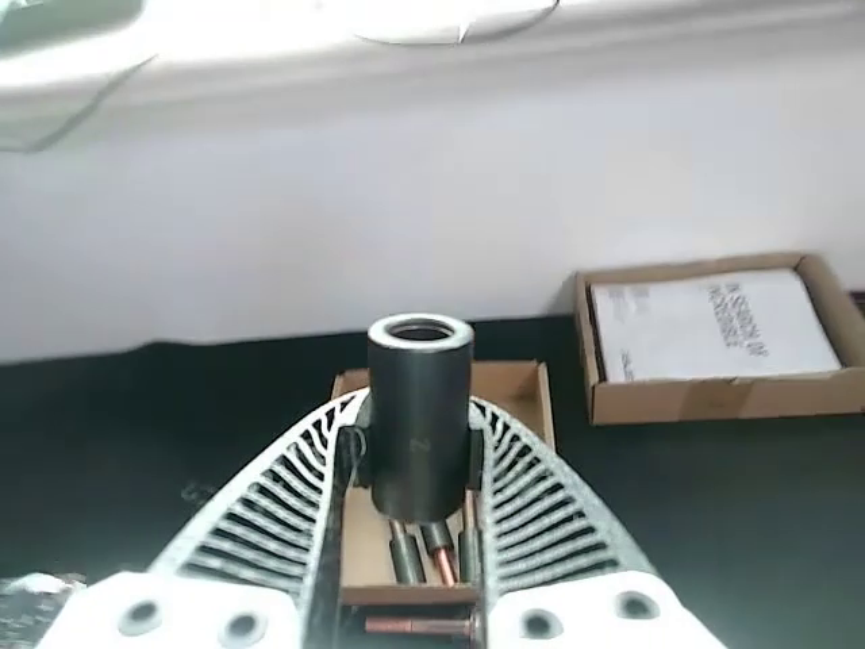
- How long is the dark sleeve located at (421, 371) physically?
- 41 mm
- How wide is the dark sleeve located at (421, 371), for grasping purposes?
- 19 mm
- Compute the depth of the dark sleeve located at (421, 371) in camera coordinates.
- 111 mm
